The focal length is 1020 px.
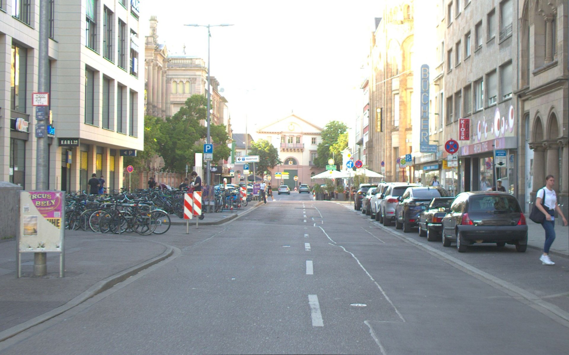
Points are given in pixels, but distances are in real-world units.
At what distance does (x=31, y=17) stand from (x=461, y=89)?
25889 millimetres

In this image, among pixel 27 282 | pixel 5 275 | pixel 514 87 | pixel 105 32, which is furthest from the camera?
pixel 105 32

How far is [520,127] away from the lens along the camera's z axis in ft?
146

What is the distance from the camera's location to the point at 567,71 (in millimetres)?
34530

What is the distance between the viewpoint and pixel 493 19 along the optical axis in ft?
167

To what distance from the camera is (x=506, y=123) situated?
4734cm

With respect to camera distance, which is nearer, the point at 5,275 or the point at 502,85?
the point at 5,275

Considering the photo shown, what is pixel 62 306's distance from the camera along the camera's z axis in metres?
13.0

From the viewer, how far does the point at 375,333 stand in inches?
437

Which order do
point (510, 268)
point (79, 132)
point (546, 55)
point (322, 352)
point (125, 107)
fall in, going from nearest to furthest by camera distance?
point (322, 352) < point (510, 268) < point (546, 55) < point (79, 132) < point (125, 107)

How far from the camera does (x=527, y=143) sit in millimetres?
43101

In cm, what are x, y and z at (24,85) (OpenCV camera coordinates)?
(-1258, -431, 4951)

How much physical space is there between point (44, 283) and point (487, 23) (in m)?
41.6

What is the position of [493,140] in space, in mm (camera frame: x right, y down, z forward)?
(10533, -1655, 50647)

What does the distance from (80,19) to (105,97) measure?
21.7 ft

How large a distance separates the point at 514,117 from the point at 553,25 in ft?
27.4

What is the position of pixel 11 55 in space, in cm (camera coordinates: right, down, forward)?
(-1247, -542, 4666)

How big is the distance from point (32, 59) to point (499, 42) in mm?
23515

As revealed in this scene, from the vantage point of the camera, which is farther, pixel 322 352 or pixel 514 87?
pixel 514 87

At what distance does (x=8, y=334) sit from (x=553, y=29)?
31.2 m

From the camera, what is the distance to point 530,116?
4249 cm

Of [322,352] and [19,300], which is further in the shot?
[19,300]

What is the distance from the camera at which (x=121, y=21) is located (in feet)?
219
